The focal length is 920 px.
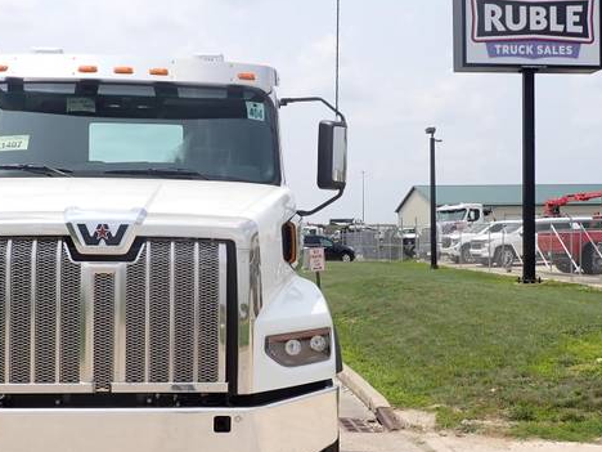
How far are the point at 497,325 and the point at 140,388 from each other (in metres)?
8.47

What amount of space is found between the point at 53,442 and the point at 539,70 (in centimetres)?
2110

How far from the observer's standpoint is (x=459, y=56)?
907 inches

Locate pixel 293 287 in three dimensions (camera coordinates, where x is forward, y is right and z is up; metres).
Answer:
(4.97, -0.04, -0.33)

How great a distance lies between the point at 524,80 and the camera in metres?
23.3

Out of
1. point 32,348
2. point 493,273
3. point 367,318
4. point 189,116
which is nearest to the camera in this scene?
point 32,348

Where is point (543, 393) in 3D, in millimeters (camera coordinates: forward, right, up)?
(8409, 2181, -1509)

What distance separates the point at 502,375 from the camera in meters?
9.24

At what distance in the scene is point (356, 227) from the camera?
6319 centimetres

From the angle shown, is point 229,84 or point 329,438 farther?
point 229,84

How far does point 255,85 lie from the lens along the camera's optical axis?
604 cm

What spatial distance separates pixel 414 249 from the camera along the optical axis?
154ft

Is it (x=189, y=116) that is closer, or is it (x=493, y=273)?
(x=189, y=116)

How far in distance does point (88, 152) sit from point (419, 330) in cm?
816

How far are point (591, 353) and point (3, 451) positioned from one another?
23.5 ft

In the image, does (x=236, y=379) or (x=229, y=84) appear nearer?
(x=236, y=379)

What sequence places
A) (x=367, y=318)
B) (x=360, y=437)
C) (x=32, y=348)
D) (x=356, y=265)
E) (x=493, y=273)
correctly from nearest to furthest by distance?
(x=32, y=348) → (x=360, y=437) → (x=367, y=318) → (x=493, y=273) → (x=356, y=265)

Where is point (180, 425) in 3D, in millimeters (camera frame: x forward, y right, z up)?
(4166, -549, -911)

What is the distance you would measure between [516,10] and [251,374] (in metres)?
20.6

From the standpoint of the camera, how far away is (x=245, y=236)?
4.45 meters

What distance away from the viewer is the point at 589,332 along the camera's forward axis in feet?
35.3

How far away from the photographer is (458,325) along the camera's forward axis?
12647 millimetres

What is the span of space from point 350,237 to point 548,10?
3254 cm
